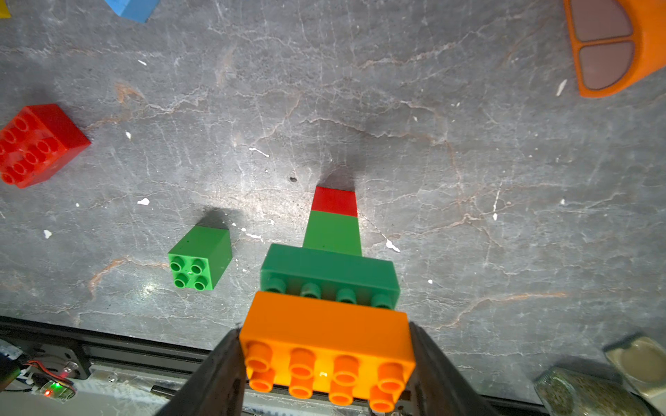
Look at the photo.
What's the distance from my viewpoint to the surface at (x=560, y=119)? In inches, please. 6.2 in or so.
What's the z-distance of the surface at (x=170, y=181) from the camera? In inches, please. I'd estimate 7.6 in.
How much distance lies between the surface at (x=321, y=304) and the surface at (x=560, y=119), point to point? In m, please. Roughly 0.195 m.
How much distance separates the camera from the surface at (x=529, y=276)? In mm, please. Depth: 215 mm.
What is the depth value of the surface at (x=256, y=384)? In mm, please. About 90 mm.
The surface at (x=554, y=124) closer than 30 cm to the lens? yes
